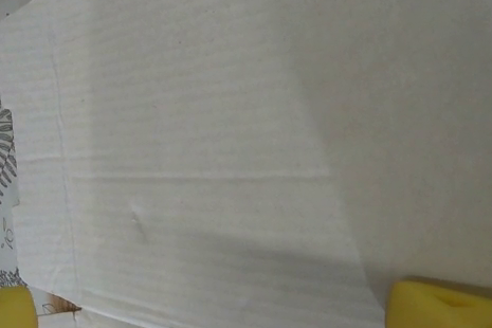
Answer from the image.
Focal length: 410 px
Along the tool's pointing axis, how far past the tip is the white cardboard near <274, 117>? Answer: Something like 3.3 cm.
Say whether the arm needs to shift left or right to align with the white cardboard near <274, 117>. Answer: right
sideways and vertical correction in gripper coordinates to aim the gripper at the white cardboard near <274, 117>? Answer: It's 1.7 cm right and 3.2 cm up.
